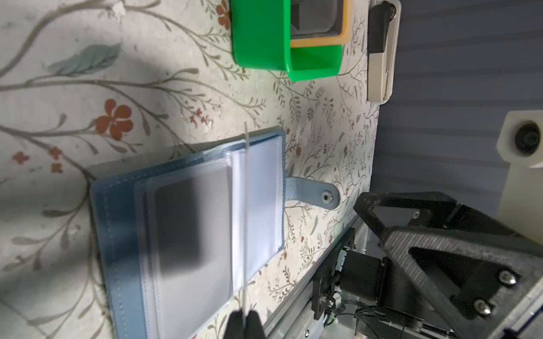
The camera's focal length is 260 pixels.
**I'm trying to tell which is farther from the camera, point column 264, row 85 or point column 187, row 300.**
point column 264, row 85

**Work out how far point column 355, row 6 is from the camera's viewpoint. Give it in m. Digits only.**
0.373

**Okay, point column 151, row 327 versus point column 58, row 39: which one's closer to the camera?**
point column 58, row 39

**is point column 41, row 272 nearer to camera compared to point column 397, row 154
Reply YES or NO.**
YES.

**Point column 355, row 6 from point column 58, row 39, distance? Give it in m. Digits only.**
0.380

